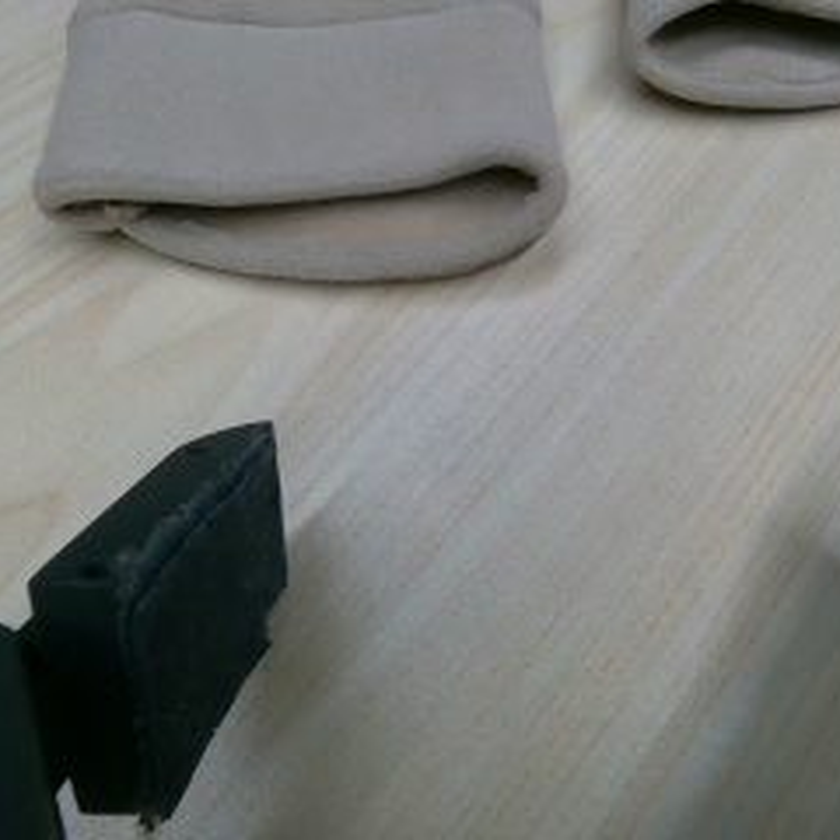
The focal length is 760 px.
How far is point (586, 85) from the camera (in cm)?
15.1
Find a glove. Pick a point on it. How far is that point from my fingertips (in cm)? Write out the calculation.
Where the fingertips would meet: at (576, 471), depth ≈ 11.4 cm
Glove: at (302, 138), depth ≈ 13.6 cm
Forward = object depth − fingertip depth = 13.6 − 11.4 = 2.2 cm
Right of the fingertips ≈ -4.7 cm
Down from the fingertips ≈ -5.8 cm
Straight-line distance = √(forward² + right² + down²) = √(2.2² + (-4.7)² + (-5.8)²) = 7.8 cm
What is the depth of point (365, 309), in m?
0.126
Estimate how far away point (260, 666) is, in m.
0.100
